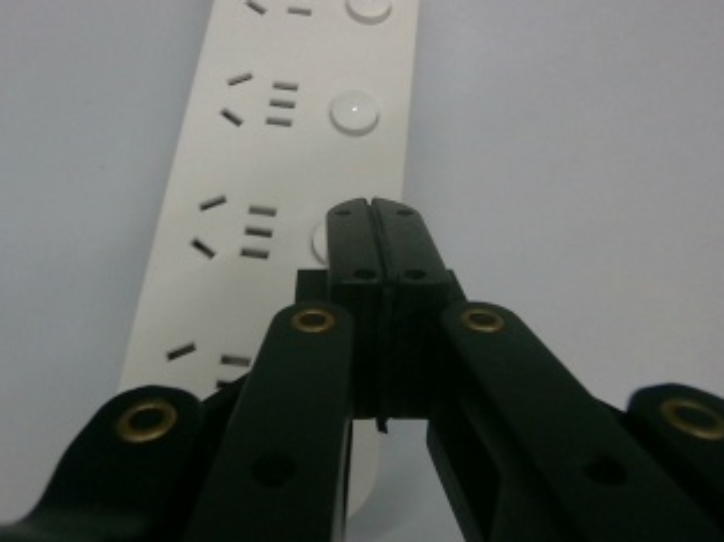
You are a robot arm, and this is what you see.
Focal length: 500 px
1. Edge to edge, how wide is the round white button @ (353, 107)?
Roughly 0.014 m.
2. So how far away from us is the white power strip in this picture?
I'd say 0.150 m.
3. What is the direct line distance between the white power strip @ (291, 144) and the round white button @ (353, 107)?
~0.022 m
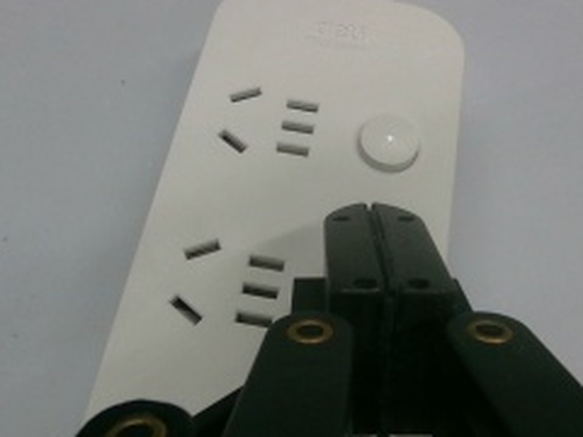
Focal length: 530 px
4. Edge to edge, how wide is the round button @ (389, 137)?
Roughly 0.014 m.
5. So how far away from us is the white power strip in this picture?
I'd say 0.129 m.
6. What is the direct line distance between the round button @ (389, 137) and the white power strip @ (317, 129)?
~0.018 m
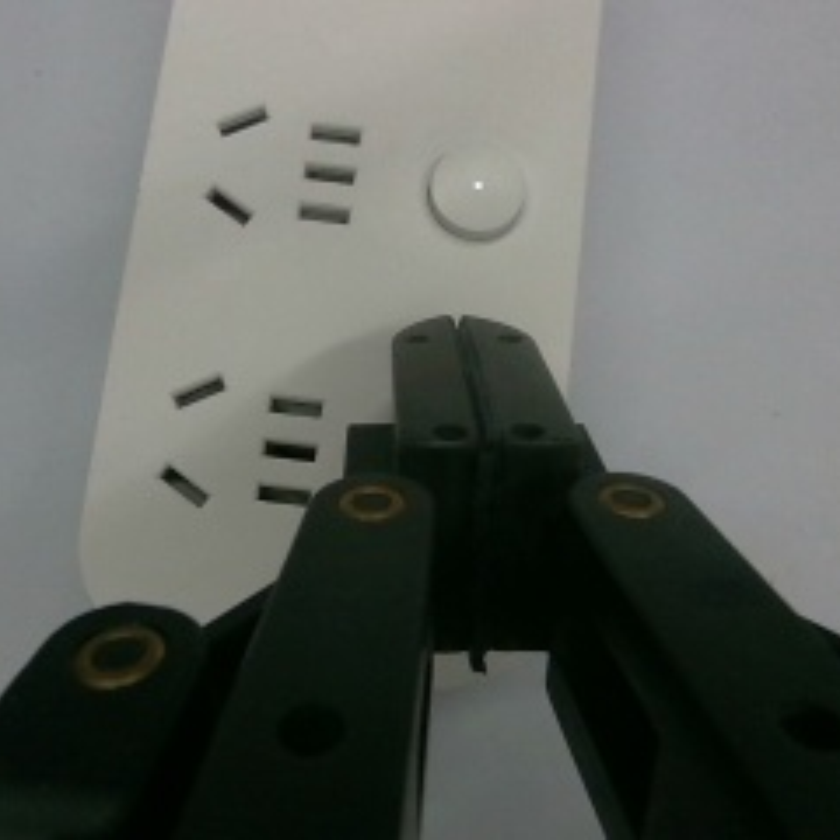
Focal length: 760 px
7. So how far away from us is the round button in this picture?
I'd say 0.116 m.
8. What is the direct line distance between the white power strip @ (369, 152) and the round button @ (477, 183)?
~0.017 m
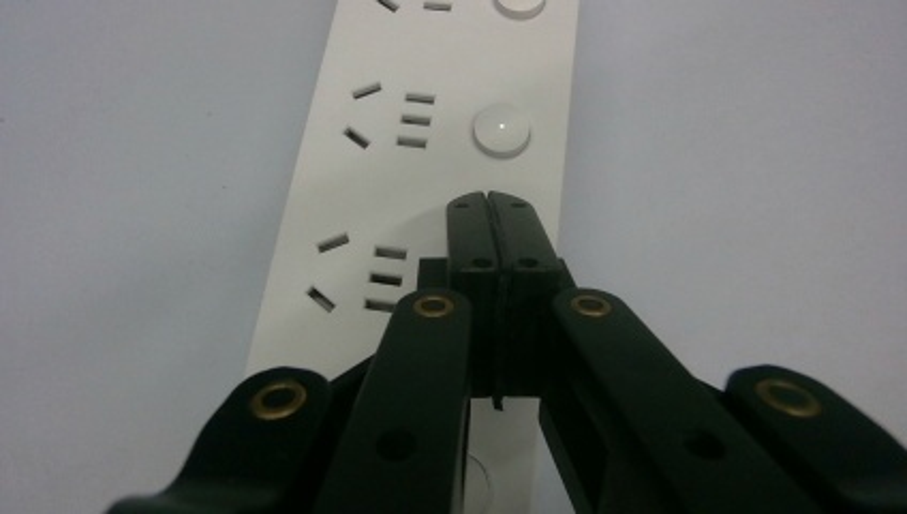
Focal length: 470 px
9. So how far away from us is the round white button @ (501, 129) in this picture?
I'd say 0.118 m.
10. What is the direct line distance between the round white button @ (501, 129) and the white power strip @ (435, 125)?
~0.017 m
